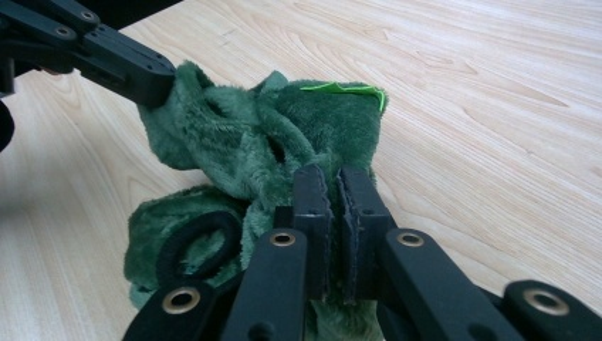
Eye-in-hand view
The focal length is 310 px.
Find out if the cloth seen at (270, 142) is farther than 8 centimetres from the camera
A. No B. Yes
B
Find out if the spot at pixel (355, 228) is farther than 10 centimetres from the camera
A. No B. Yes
A
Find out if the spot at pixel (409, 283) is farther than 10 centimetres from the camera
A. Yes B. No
B
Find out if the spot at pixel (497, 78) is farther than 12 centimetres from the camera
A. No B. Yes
B
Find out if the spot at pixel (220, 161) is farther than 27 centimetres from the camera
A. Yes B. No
B
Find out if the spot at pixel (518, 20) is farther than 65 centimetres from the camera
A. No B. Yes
A
